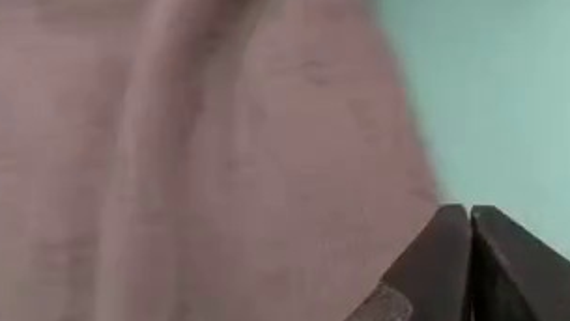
depth from camera for the point at (481, 92)
Measure in centimetres. Answer: About 19.8 cm.
Can you estimate how far the point at (419, 103) is from the point at (477, 140)? Measure in centimetres. Answer: About 2.4 cm.
The point at (17, 305) closer than the point at (77, 118)? Yes or no? Answer: Yes.
Estimate depth: the point at (230, 118). Measure in centimetres. Answer: About 19.8 cm.
Check which of the point at (419, 103) and the point at (445, 223) is farther from the camera. Answer: The point at (419, 103).
Can you tell how far the point at (477, 140) is from the camera? Measure in centimetres. Answer: About 18.6 cm.
